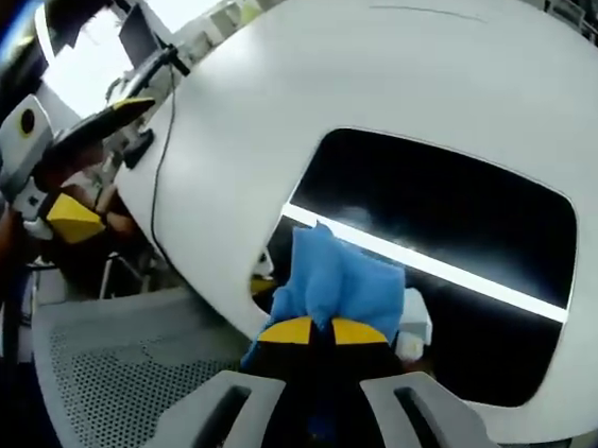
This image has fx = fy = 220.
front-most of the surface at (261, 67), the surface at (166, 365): The surface at (166, 365)
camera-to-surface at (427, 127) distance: 150 mm
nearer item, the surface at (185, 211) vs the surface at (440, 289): The surface at (440, 289)
